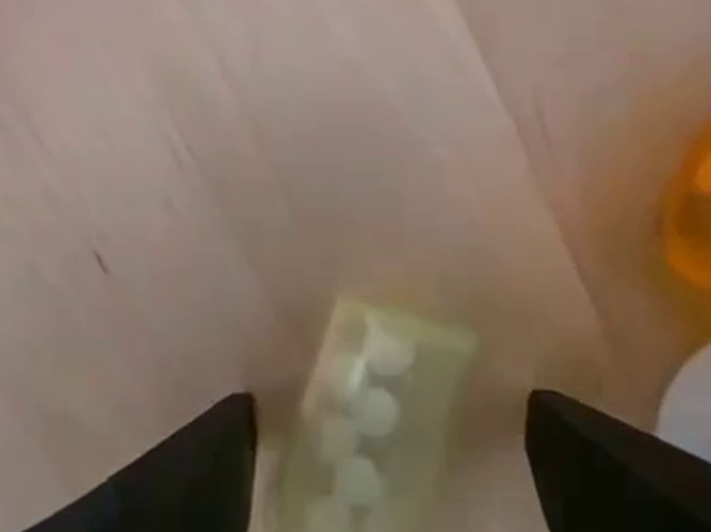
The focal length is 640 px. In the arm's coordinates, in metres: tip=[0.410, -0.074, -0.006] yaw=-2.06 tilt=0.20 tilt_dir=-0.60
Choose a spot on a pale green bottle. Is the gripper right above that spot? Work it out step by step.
Pale green bottle: pixel (351, 445)
Going straight down, the gripper lands at: (401, 424)
Error right in the picture ≈ -0.008 m
Error up in the picture ≈ -0.003 m
Picture right, in the arm's axes = (cos(yaw), sin(yaw)) = (cos(-2.06), sin(-2.06)) = (-0.470, -0.883)
Picture up, in the arm's axes = (-sin(yaw), cos(yaw)) = (0.883, -0.470)
Move = error right × picture right + error up × picture up = -0.008 × (-0.470, -0.883) + (-0.003) × (0.883, -0.470) = (0.001, 0.008) m
New position = tip + move = (0.410, -0.074) + (0.001, 0.008) = (0.411, -0.066) m
Distance to move = √(0.001² + 0.008²) = 0.008 m
Lined up (within 0.02 m)? 0.008 < 0.02, so yes
